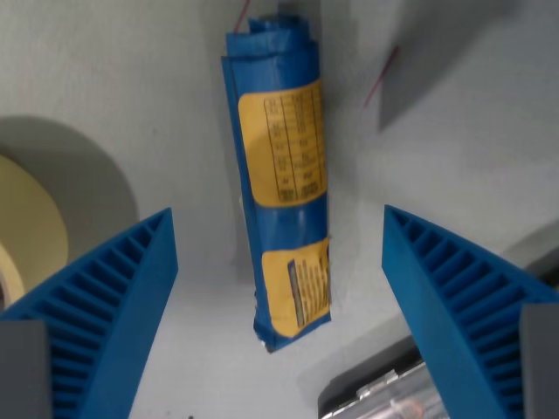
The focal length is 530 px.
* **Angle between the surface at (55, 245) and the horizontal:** 89°
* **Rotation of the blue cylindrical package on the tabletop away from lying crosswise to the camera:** 85°
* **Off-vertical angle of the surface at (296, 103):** 75°
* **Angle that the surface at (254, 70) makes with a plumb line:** 69°
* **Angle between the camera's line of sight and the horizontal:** 65°
